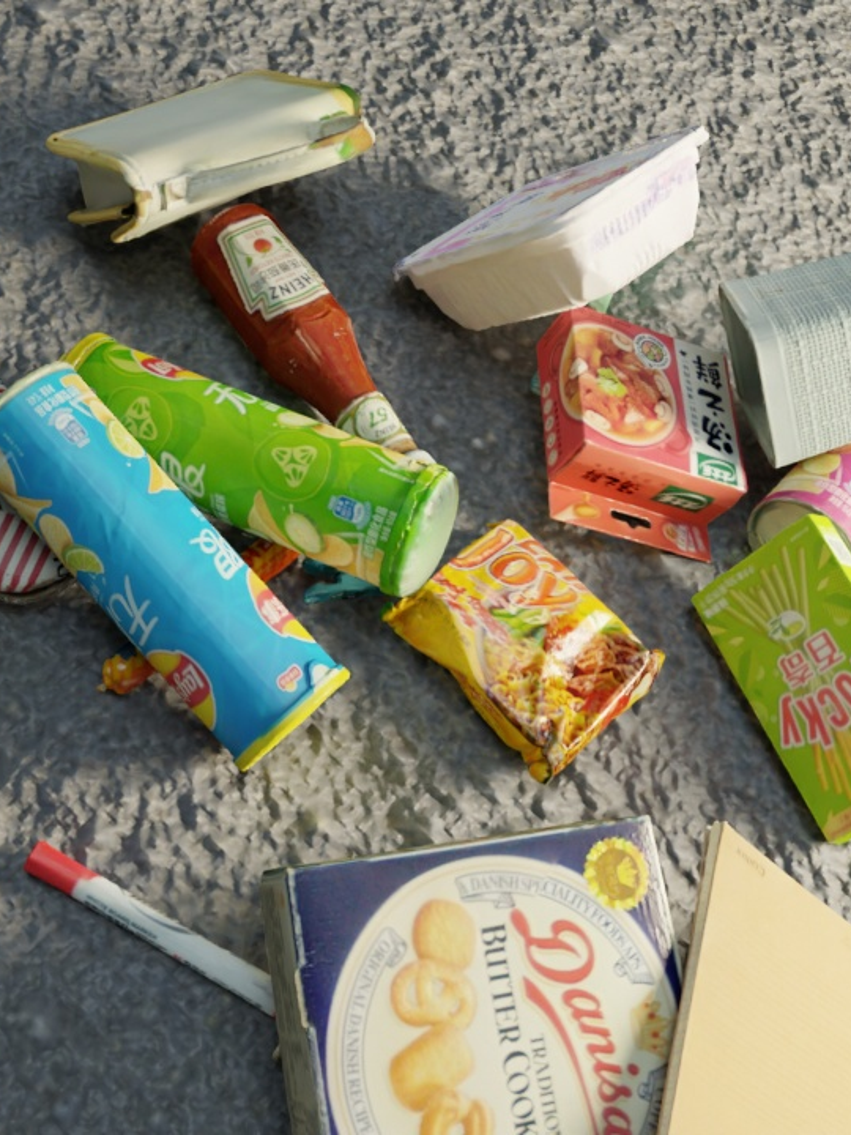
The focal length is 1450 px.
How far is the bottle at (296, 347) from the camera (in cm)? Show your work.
Opposite edges: (234, 204), (424, 461)
Real size parallel to the image plane ≈ 18.4 cm
Apparent size = √((424 - 234)² + (461 - 204)²) = 320 px
Distance from the camera = focal length · real size / apparent size = 1450 · 18.4 / 320 = 83.4 cm
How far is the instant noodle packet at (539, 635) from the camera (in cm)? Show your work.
Opposite edges: (449, 559), (609, 724)
Real size parallel to the image plane ≈ 12.3 cm
Apparent size = √((609 - 449)² + (724 - 559)²) = 230 px
Distance from the camera = focal length · real size / apparent size = 1450 · 12.3 / 230 = 77.5 cm
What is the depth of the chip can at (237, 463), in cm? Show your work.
Opposite edges: (63, 360), (456, 514)
Real size parallel to the image plane ≈ 22.1 cm
Apparent size = √((456 - 63)² + (514 - 360)²) = 422 px
Distance from the camera = focal length · real size / apparent size = 1450 · 22.1 / 422 = 75.9 cm
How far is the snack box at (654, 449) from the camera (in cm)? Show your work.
Opposite edges: (641, 326), (643, 544)
Real size parallel to the image plane ≈ 12.7 cm
Apparent size = √((643 - 641)² + (544 - 326)²) = 218 px
Distance from the camera = focal length · real size / apparent size = 1450 · 12.7 / 218 = 84.5 cm
